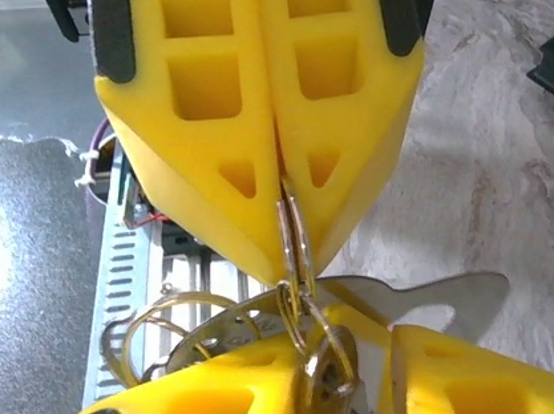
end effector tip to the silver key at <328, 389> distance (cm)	1.4
